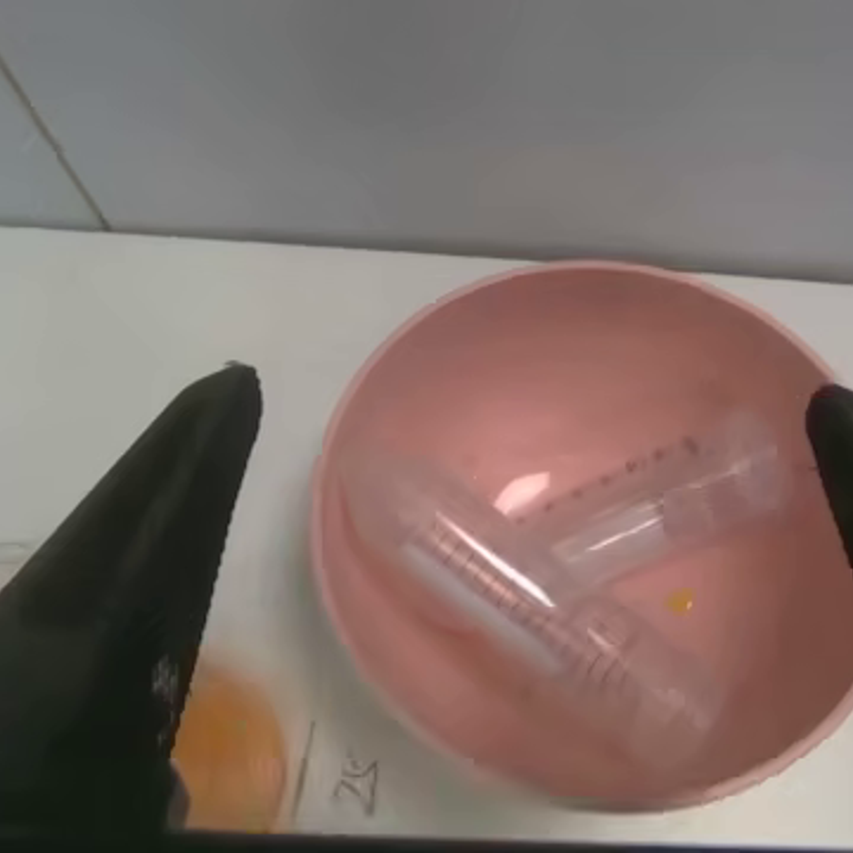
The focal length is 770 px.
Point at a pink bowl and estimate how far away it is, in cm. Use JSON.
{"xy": [576, 358], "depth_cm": 25.3}
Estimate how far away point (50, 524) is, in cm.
27.7
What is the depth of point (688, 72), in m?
0.24
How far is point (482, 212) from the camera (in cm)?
30.5
